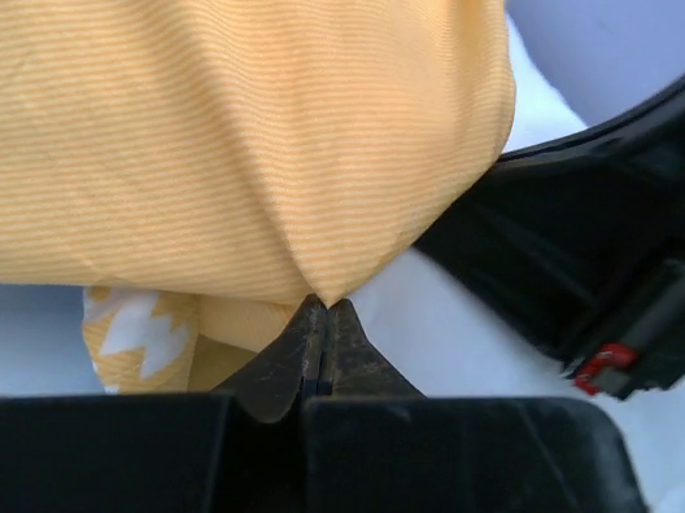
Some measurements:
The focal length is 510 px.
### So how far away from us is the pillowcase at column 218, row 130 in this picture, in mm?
130

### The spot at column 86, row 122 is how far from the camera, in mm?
123

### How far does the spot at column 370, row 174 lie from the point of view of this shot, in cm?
14.4

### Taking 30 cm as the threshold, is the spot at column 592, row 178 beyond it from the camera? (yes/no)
no

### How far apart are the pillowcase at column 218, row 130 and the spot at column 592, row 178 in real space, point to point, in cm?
10.2

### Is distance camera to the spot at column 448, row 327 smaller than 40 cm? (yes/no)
yes

